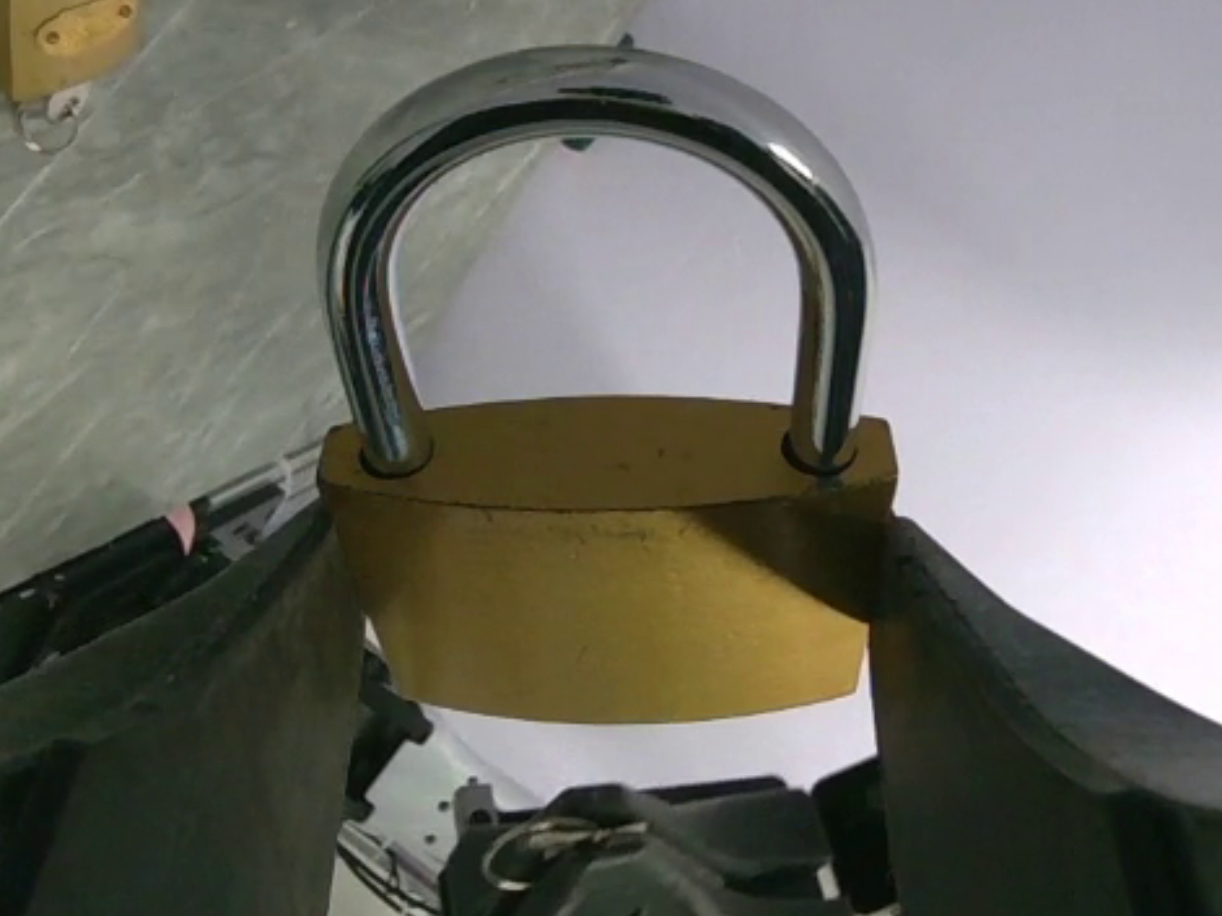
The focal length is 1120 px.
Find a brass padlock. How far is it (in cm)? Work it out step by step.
Pixel: (613, 548)
Edge pixels: (343, 384), (857, 384)
Apparent size = 857 - 343 = 514 px
Real size ≈ 5.4 cm
Distance = focal length · real size / apparent size = 1120 · 5.4 / 514 = 11.8 cm
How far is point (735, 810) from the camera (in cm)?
28.4
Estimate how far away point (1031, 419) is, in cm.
78.1
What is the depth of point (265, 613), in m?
0.102
